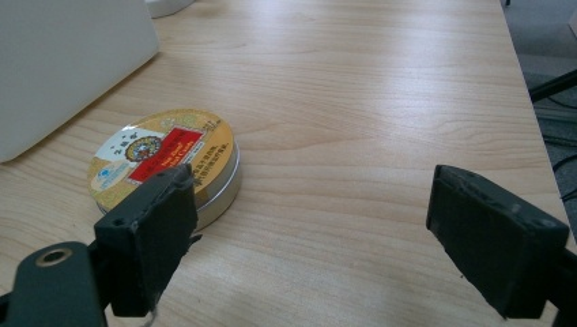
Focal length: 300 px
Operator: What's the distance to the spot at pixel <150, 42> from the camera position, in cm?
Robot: approximately 24.6 cm
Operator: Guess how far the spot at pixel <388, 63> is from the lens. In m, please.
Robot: approximately 0.222 m
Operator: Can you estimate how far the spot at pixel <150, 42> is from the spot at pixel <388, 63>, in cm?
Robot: approximately 19.4 cm
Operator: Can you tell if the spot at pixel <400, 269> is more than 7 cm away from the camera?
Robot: yes
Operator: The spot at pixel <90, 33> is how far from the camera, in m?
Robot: approximately 0.200 m
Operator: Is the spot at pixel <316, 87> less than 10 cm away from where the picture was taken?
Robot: no
